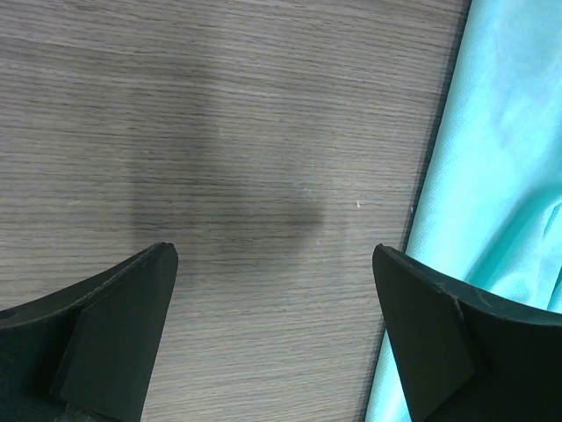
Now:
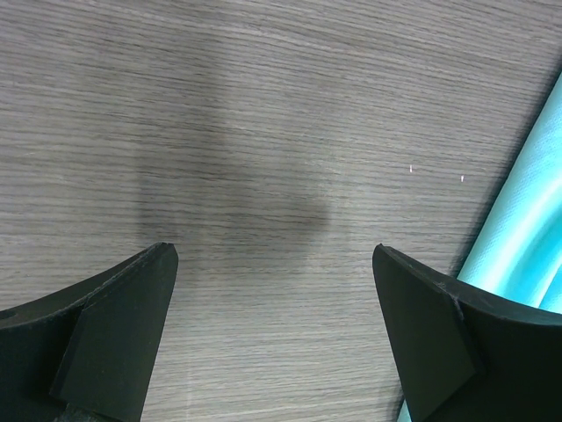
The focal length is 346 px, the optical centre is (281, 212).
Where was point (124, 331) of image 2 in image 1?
on the gripper
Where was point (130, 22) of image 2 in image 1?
[56, 82]
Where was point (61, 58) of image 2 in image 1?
out of view
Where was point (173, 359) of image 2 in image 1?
hidden
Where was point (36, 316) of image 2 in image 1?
on the gripper
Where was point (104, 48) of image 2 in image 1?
[31, 109]
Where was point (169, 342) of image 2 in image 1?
hidden
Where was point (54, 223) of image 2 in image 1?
out of view
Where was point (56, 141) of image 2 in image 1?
out of view
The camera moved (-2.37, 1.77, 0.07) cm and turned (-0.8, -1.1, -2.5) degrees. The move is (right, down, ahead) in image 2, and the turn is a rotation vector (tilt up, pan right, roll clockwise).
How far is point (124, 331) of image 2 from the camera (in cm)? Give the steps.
Match in image 1: it moves with the camera, so can't triangulate
Depth ≈ 10.0 cm
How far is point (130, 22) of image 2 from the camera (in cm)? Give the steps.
Match in image 1: (56, 82)
Lens distortion: small
Without the rotation = (56, 82) rotated by (0.8, 1.1, 2.5) degrees = (70, 69)
Parallax in x = 70 − 130 = -60 px
Pixels from centre = 70 − 281 = -211 px
Depth = (focal length × move right − pixels from centre × move ahead) ÷ parallax = (346 × (-2.37) − (-211) × 0.07) ÷ (-60) = (-820.02 − (-14.77)) ÷ (-60) = -805.25 ÷ (-60) = 13.4 cm
